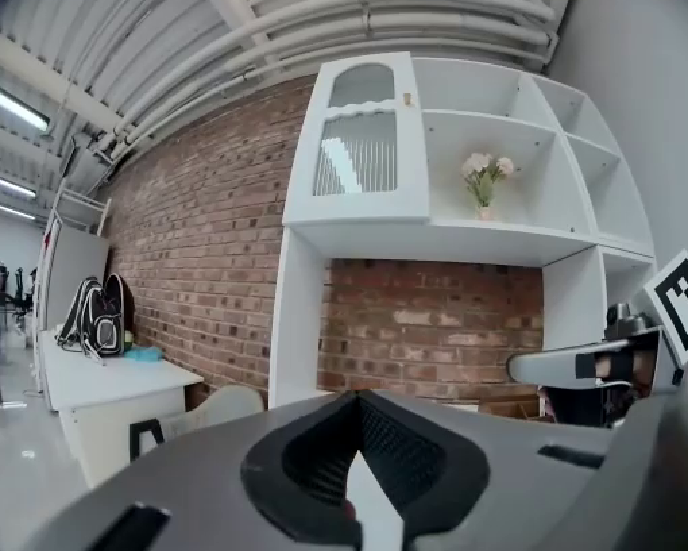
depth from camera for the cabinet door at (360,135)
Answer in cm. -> 42.8 centimetres.
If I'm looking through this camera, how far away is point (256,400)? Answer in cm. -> 60.9 centimetres.
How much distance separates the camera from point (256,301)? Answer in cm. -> 77.3 centimetres.
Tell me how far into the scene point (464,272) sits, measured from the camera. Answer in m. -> 0.606 metres.
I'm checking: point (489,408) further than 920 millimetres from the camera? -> No.
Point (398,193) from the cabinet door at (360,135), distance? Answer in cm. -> 19.4 centimetres.
